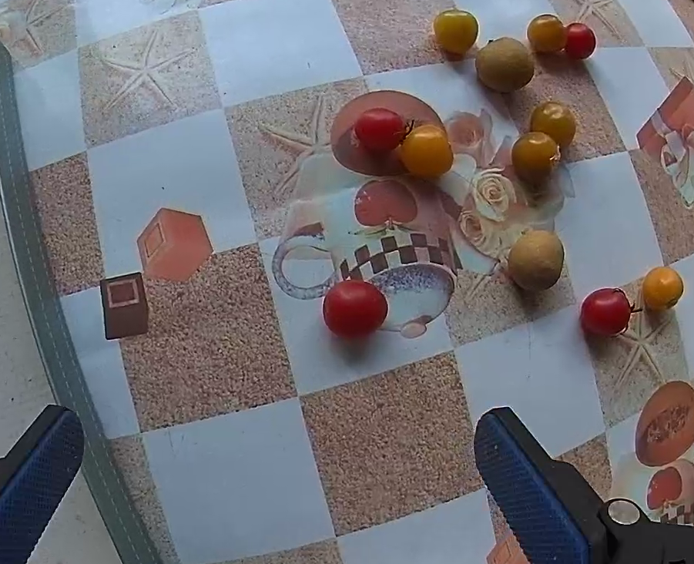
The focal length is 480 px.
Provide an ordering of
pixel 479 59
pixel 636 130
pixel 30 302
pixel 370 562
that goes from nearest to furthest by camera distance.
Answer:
pixel 30 302 < pixel 370 562 < pixel 479 59 < pixel 636 130

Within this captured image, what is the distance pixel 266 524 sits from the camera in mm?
172

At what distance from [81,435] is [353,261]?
4.85 inches

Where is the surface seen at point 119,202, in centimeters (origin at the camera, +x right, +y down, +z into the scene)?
(-9.6, -3.4, 18.4)

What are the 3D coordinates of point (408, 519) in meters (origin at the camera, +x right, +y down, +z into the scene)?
(0.028, 0.098, 0.179)

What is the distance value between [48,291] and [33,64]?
12.9 centimetres

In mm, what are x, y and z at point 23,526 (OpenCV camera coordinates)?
(-61, 49, 67)

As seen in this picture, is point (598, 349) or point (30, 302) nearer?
point (30, 302)

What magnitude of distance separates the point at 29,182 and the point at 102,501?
0.142m

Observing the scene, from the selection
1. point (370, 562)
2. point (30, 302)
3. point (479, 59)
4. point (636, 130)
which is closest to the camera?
point (30, 302)

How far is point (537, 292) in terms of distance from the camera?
0.655 feet

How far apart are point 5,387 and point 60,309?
0.147 feet

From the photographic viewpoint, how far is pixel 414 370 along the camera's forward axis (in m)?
0.189

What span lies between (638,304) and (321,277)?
15.8 cm

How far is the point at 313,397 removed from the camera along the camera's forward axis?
0.183 meters

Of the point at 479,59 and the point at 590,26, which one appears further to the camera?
the point at 590,26

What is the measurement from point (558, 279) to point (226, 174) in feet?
0.504

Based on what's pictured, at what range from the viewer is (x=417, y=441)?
0.605ft

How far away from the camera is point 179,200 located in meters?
0.187

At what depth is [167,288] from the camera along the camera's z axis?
0.181 metres

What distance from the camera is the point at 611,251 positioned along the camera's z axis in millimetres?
207

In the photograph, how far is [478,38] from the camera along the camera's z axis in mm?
217

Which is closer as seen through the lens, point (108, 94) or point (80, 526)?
point (80, 526)
